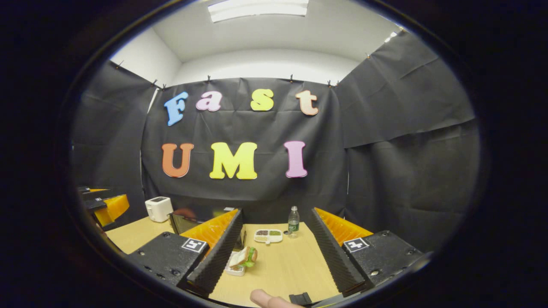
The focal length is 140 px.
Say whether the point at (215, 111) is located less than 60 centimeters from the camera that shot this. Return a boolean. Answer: False
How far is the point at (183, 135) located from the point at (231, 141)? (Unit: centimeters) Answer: Looks like 41.5 centimeters.
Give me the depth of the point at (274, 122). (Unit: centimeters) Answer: Maybe 105.6 centimeters.
